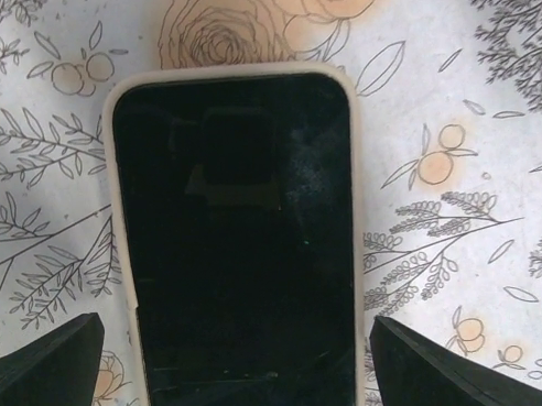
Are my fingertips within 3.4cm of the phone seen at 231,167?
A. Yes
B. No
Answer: B. No
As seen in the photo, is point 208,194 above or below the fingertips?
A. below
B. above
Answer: B. above
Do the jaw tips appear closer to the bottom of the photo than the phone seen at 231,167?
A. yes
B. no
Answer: A. yes
